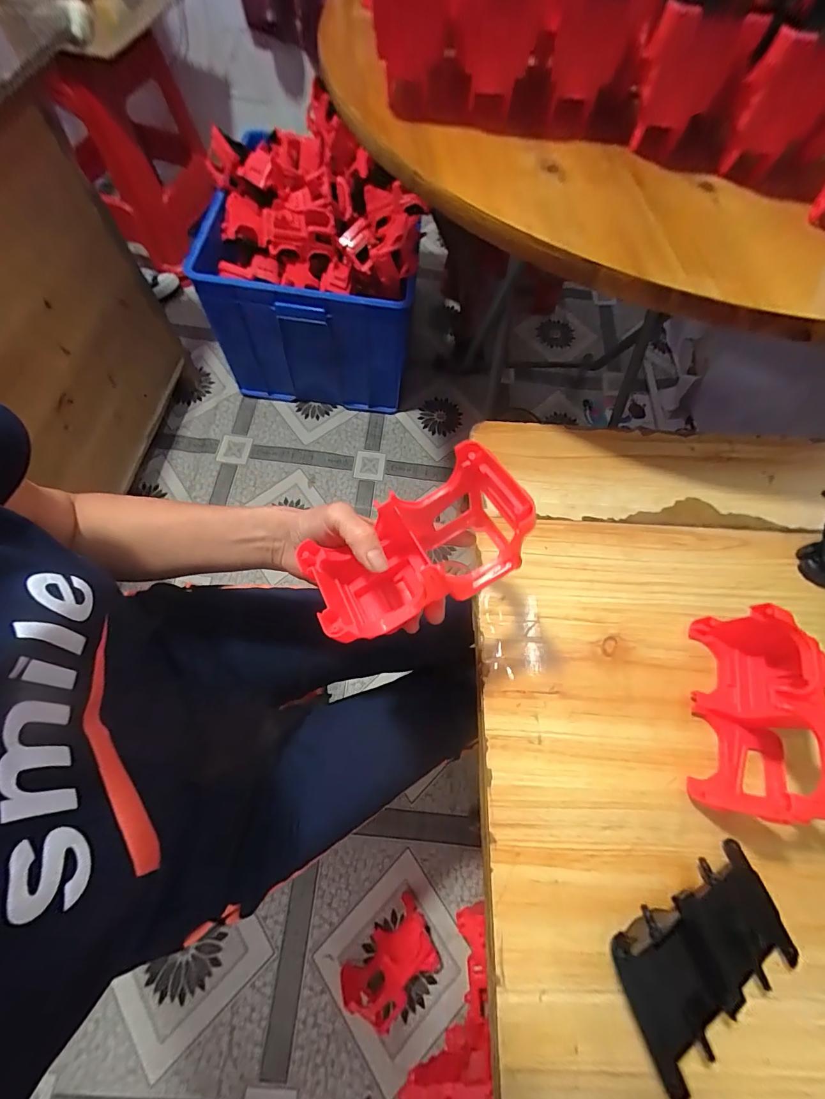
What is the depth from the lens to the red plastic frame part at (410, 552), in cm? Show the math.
Edge pixels: (319, 622), (526, 490)
True size across the line of sight ≈ 18.2 cm
Apparent size = √((526 - 319)² + (622 - 490)²) = 246 px
Focal length ≈ 400 px
Distance from the camera = focal length · true size / apparent size = 400 · 18.2 / 246 = 29.6 cm
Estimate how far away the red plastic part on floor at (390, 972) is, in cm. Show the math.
Edge pixels: (424, 916), (349, 1013)
True size across the line of sight ≈ 20.0 cm
Apparent size = √((424 - 349)² + (1013 - 916)²) = 123 px
Distance from the camera = focal length · true size / apparent size = 400 · 20.0 / 123 = 65.0 cm
